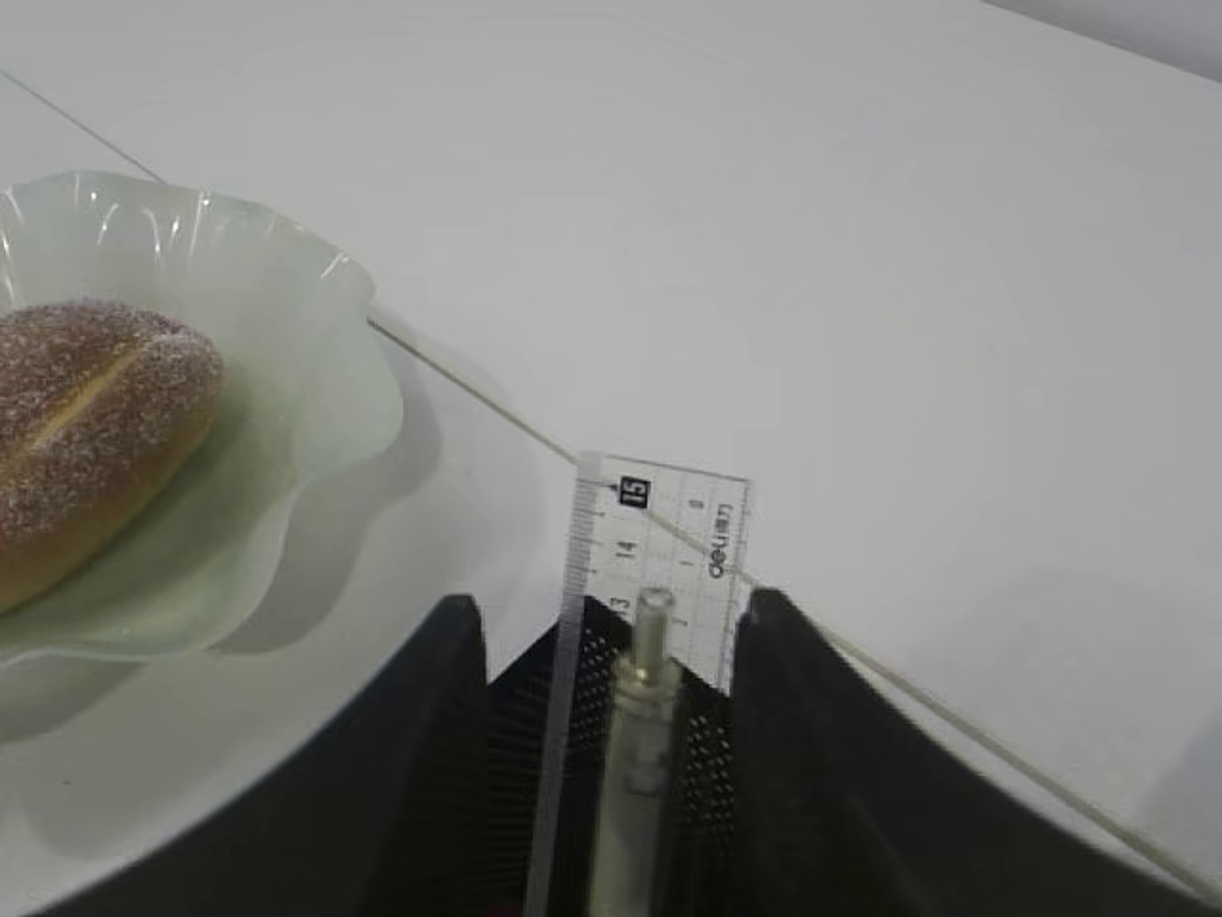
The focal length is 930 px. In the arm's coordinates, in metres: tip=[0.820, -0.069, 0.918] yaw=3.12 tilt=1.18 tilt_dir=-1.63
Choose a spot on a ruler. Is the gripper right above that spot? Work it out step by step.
Ruler: pixel (638, 553)
Going straight down, the gripper lands at: (578, 760)
Error right in the picture ≈ 0.008 m
Error up in the picture ≈ 0.028 m
Picture right, in the arm's axes = (cos(yaw), sin(yaw)) = (cos(3.12), sin(3.12)) = (-1.000, 0.022)
Picture up, in the arm's axes = (-sin(yaw), cos(yaw)) = (-0.022, -1.000)
Move = error right × picture right + error up × picture up = 0.008 × (-1.000, 0.022) + 0.028 × (-0.022, -1.000) = (-0.009, -0.028) m
Target = tip + move = (0.820, -0.069) + (-0.009, -0.028) = (0.811, -0.097) m
Length of the move = √((-0.009)² + (-0.028)²) = 0.029 m
Lined up (within 0.02 m)? 0.029 ≥ 0.02, so no
